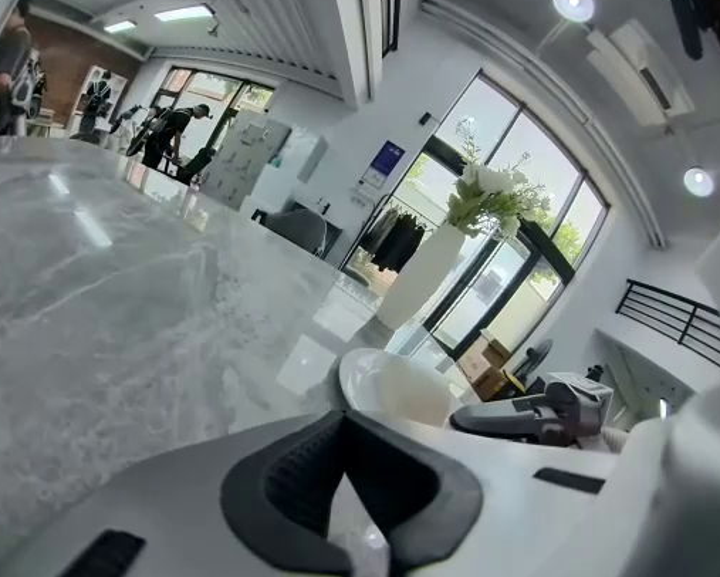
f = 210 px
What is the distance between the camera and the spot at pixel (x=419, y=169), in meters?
Roughly 3.00 m from the viewpoint.

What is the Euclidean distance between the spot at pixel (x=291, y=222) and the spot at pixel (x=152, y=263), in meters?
Close to 1.44 m.

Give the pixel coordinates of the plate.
(x=379, y=378)

